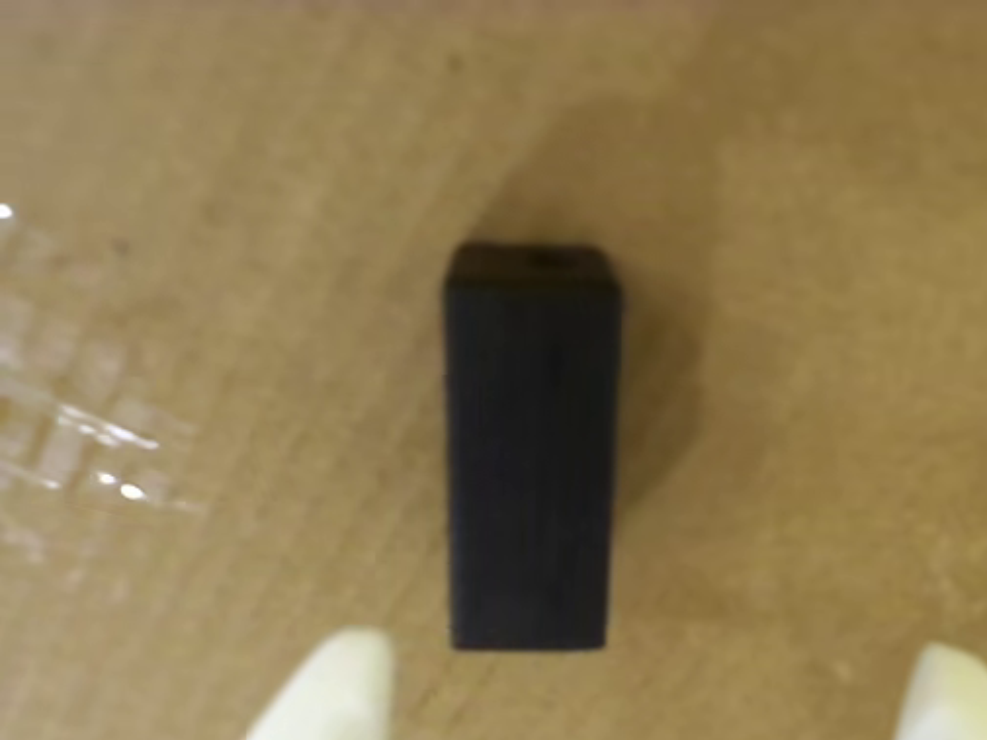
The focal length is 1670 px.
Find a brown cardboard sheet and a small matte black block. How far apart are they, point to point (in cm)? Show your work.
Brown cardboard sheet: pixel (933, 293), depth ~ 19.3 cm
Small matte black block: pixel (534, 444), depth ~ 17.0 cm
Difference across the image ~ 4.8 cm
Depth difference = 19.3 - 17.0 = 2.3 cm
Total distance = sqrt(difference across the image**2 + depth difference**2) = sqrt(4.8**2 + 2.3**2) = 5.3 cm
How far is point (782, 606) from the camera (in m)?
0.204
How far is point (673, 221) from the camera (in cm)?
18.6
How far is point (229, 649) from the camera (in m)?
0.197
